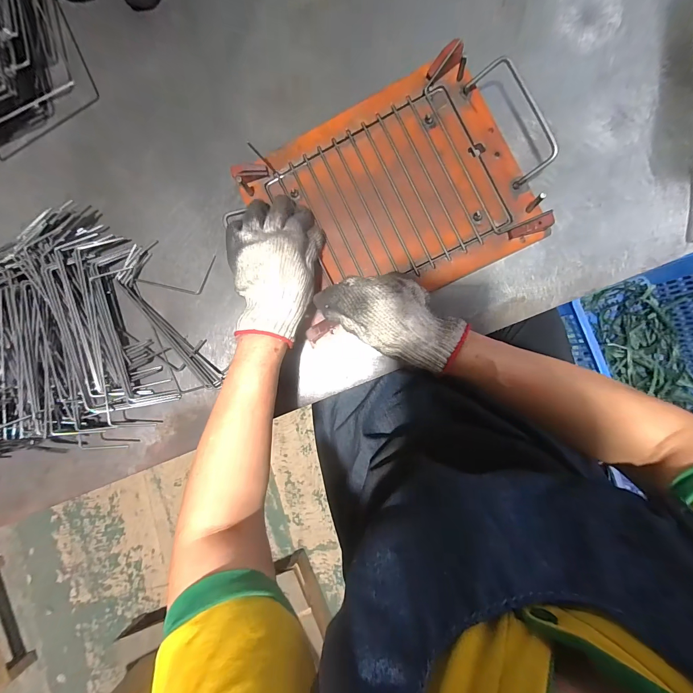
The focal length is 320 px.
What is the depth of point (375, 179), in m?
0.367
